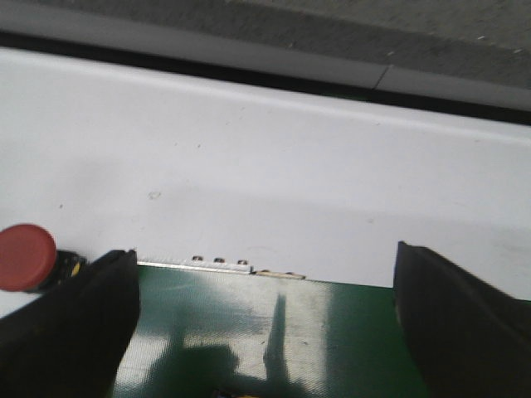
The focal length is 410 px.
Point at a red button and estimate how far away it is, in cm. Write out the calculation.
Location: (28, 252)
Edges: (28, 224), (28, 288)
Apparent size = 288 - 224 = 64 px
Real size ≈ 3.7 cm
Depth = focal length * real size / apparent size = 410 * 3.7 / 64 = 23.7 cm
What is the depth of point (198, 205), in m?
0.326
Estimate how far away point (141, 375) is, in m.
0.218
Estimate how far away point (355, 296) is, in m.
0.246
